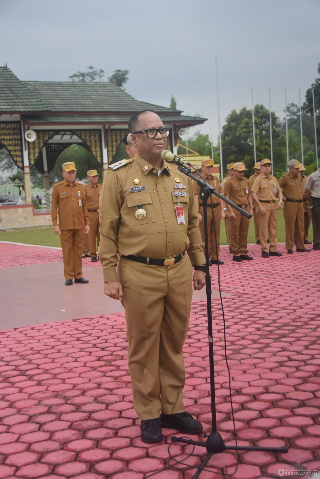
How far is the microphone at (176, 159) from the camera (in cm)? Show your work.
Opposite edges: (162, 151), (191, 166)
Physical size across the view ≈ 18.9 cm
Size in the image = √((191 − 162)² + (166 − 151)²) = 33 px
Focal length ≈ 490 px
Depth = focal length × physical size / size in the image = 490 × 18.9 / 33 = 280.6 cm
